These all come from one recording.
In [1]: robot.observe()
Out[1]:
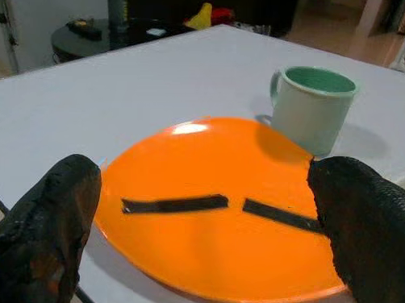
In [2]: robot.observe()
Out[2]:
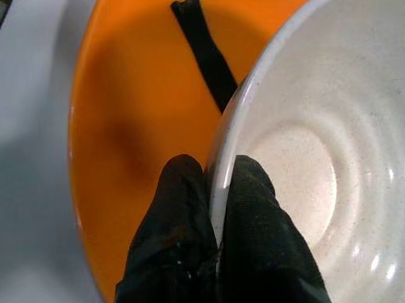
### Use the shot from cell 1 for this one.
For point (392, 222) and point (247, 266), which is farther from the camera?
point (247, 266)

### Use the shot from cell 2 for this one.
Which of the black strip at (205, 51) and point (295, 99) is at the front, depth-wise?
point (295, 99)

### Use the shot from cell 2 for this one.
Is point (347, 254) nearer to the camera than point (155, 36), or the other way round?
point (155, 36)

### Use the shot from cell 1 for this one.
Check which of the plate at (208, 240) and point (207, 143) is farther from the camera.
point (207, 143)

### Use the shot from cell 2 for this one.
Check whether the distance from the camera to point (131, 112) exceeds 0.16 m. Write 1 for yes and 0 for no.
0

